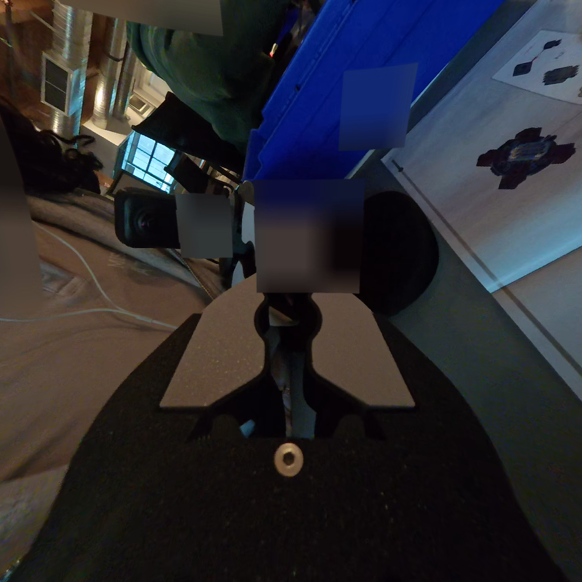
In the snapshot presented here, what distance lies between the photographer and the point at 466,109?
0.206 metres

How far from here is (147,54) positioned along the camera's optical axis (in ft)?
2.221

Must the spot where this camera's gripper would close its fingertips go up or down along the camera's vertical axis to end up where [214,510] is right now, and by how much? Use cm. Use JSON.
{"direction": "down", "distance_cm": 4.9}

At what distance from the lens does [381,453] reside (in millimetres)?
50

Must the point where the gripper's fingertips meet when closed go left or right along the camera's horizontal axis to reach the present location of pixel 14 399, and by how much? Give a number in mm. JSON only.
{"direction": "left", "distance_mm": 177}

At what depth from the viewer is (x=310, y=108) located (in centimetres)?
24.4

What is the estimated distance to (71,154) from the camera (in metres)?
0.243

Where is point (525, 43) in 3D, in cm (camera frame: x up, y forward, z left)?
(18.8, 18.6, -17.8)

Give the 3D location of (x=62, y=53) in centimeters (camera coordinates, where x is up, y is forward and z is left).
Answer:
(325.3, 334.0, 312.4)

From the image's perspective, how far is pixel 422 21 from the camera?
0.684 ft

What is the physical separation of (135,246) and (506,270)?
0.254 meters

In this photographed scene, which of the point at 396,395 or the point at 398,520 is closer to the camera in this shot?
the point at 398,520

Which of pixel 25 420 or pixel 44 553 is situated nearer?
pixel 44 553

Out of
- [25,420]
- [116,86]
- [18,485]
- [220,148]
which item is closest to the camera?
[18,485]

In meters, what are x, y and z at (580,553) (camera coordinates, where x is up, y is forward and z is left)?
(-0.098, 0.091, -0.108)

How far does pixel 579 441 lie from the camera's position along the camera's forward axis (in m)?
0.101

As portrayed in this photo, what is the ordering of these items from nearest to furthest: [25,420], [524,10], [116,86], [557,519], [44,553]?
[44,553]
[557,519]
[25,420]
[524,10]
[116,86]

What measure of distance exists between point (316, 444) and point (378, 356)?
0.116ft

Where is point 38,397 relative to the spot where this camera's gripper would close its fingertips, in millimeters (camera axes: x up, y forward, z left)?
(-82, 22, 170)

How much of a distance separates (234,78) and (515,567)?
85.3cm

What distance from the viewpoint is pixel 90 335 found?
204mm

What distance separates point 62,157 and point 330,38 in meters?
0.386

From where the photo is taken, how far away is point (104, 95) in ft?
15.035

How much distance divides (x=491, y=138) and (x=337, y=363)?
0.711 feet

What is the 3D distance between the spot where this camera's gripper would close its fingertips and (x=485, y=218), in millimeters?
134

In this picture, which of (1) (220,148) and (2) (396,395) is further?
(1) (220,148)

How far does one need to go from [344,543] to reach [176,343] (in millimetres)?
66
